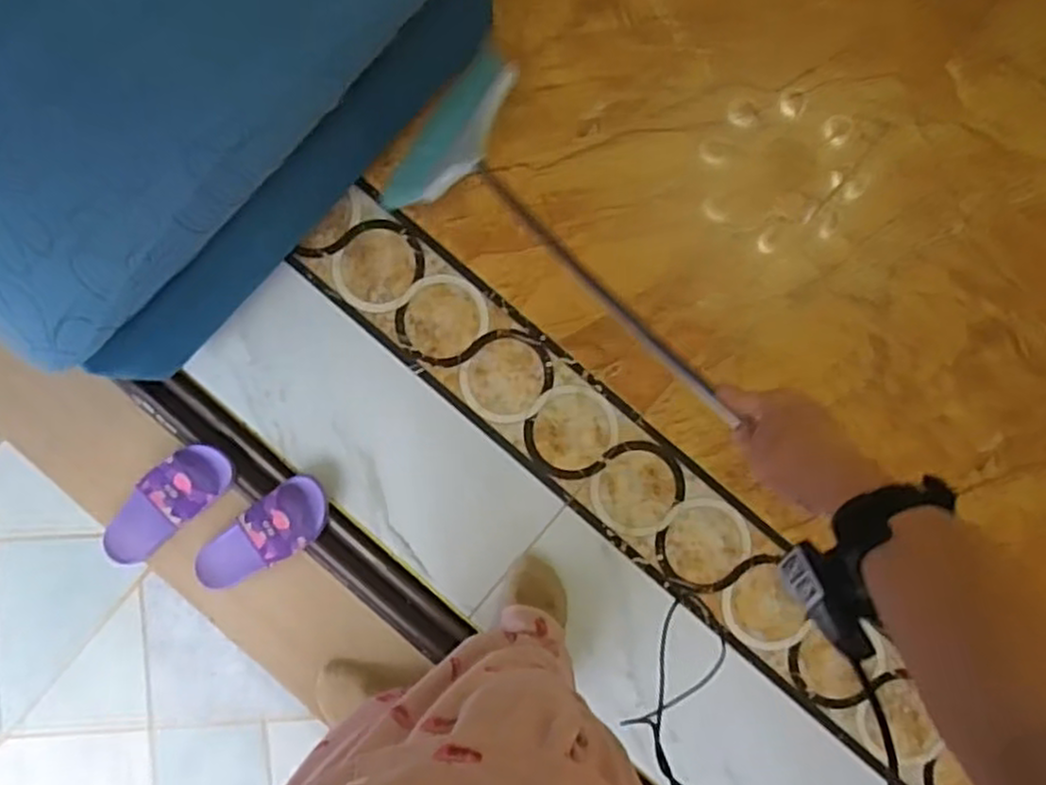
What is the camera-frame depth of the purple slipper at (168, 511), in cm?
113.3
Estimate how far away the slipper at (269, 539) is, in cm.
111.9
